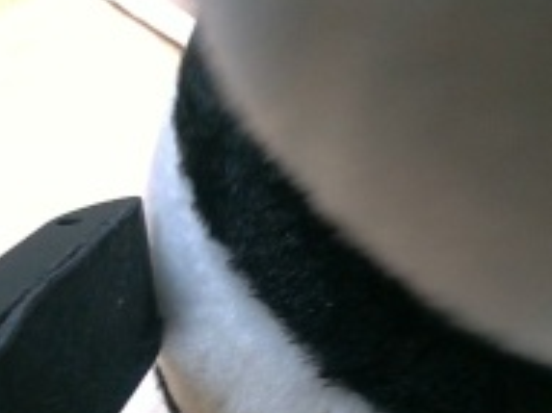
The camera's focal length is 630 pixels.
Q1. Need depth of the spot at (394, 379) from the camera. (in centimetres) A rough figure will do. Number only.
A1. 8

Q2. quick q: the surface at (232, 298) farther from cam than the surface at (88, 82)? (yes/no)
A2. No.

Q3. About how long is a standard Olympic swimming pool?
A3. 50 metres

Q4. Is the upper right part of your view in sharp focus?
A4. No, it is blurry, showing just a smooth greyish-brown area.

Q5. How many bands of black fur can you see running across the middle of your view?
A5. There is one band of black fur.

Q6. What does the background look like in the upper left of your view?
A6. It is a very bright, pale, cream-coloured area with a thin dark line near the top.

